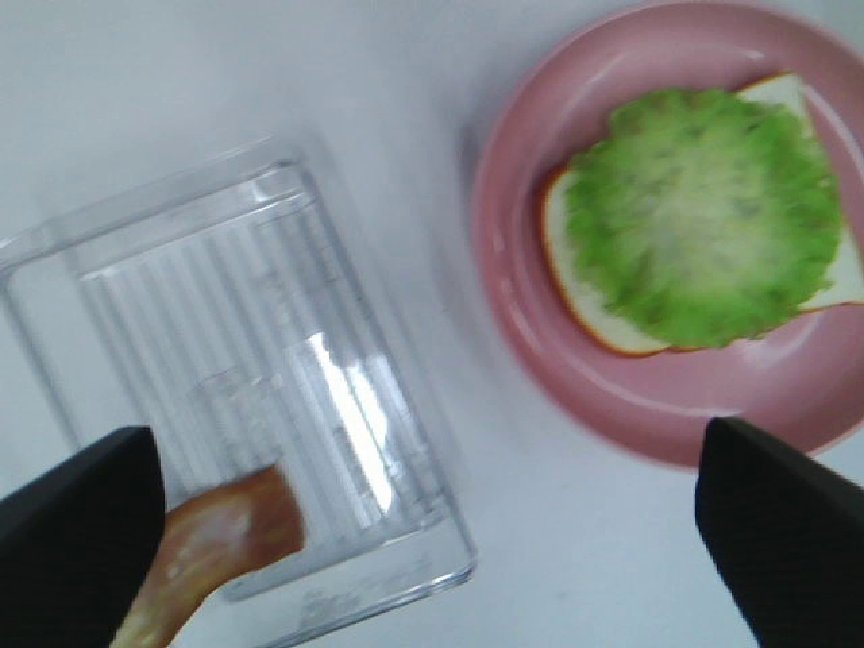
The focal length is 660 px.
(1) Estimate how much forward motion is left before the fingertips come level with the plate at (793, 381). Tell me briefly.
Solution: Close to 176 millimetres.
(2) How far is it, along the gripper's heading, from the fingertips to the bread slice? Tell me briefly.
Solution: 168 millimetres or so.
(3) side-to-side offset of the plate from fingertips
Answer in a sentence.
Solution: It comes to 173 millimetres right.
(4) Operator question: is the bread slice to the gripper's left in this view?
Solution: No.
